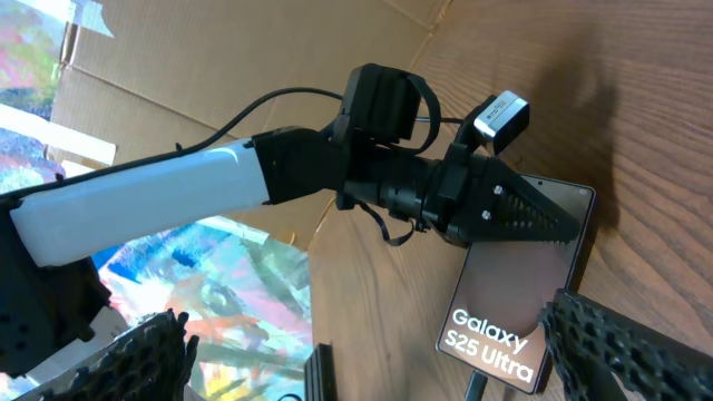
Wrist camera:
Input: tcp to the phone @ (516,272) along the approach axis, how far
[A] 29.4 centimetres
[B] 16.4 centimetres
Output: B
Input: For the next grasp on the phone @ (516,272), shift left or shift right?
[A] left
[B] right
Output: B
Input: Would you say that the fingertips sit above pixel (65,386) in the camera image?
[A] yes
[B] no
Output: A
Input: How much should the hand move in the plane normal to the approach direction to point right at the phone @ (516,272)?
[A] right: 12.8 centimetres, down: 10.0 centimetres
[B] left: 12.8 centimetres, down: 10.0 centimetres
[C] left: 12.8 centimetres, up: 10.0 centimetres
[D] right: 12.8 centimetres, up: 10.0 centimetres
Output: A
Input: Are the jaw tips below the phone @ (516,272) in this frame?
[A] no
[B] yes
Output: B
